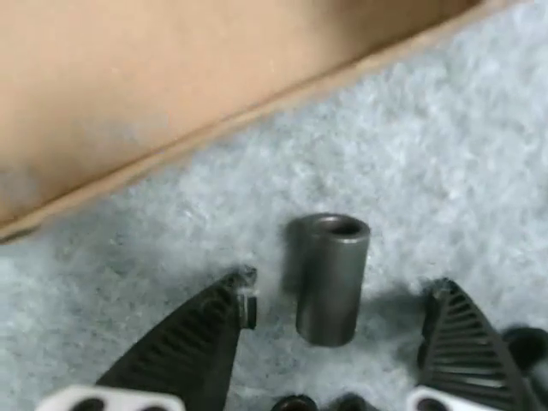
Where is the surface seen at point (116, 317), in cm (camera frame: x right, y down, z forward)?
(-5.7, 3.8, 13.1)

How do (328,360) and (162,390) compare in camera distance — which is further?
(328,360)

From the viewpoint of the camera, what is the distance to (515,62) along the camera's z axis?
0.288 ft

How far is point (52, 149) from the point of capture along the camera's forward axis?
0.110 metres

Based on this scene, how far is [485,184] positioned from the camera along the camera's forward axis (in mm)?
99

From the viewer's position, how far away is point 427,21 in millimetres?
87

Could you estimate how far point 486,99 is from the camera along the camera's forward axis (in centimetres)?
9.2

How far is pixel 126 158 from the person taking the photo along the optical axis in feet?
0.354

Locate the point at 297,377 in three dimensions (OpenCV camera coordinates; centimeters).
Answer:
(0.5, 5.8, 13.1)

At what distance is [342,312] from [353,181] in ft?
0.117

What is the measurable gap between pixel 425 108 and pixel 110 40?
0.080 metres

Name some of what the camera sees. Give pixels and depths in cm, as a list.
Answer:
- cardboard box (129, 104): 10.2 cm

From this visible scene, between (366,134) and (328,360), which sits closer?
(366,134)

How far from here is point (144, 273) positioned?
123 millimetres

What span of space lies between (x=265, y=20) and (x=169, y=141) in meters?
0.040

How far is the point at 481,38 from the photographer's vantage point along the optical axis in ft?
0.285

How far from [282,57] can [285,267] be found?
59 mm
